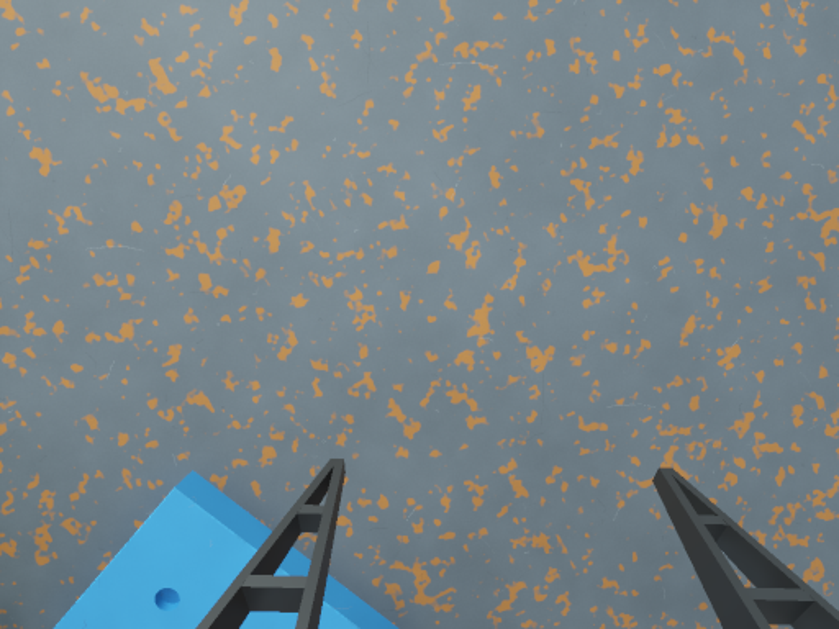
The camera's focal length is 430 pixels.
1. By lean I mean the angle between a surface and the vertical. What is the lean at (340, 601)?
1 deg
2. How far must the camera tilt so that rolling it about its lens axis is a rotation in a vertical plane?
84 deg
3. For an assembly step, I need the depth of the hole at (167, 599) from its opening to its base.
0.4 cm
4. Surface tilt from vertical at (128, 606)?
90 deg
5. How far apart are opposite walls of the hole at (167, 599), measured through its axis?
1.0 cm
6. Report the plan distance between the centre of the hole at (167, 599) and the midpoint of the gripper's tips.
14.0 cm
